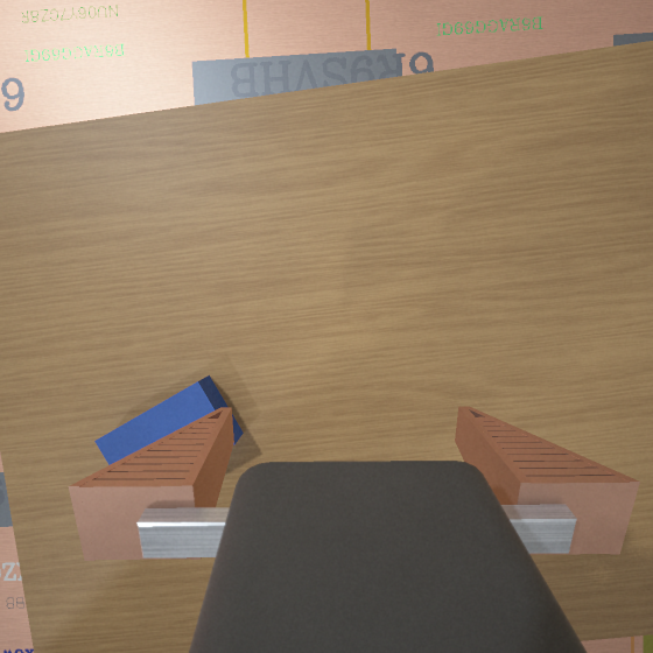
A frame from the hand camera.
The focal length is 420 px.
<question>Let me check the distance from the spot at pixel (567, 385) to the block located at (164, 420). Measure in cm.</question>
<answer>They're about 21.9 centimeters apart.</answer>
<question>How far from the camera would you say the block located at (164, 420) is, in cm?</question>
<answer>Around 21.9 centimeters.</answer>
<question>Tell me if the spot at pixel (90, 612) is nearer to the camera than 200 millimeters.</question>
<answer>no</answer>
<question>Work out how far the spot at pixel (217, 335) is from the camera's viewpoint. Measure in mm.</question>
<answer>The camera is 235 millimeters from the spot at pixel (217, 335).</answer>
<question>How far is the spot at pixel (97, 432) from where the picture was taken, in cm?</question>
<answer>I'd say 24.0 centimeters.</answer>
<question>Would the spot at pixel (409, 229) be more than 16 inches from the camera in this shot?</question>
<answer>no</answer>
